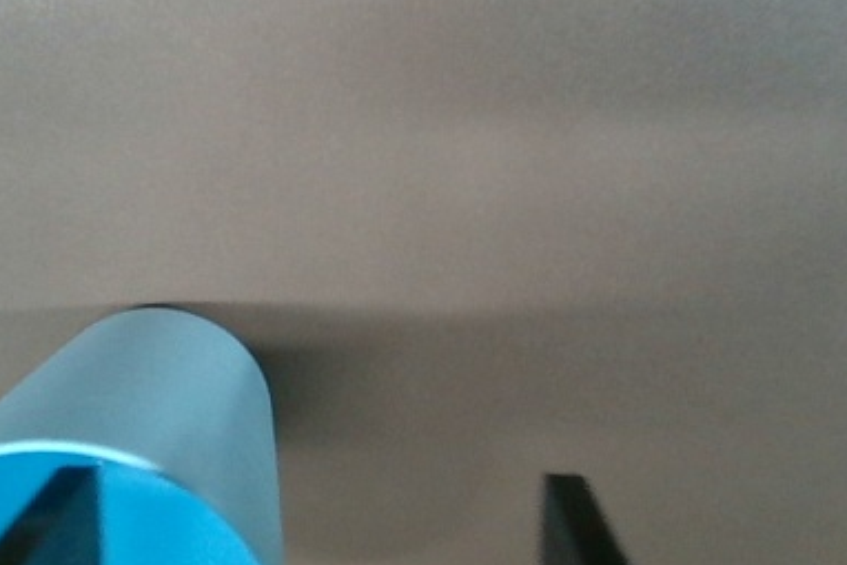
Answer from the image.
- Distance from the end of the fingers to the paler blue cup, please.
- 1.6 inches
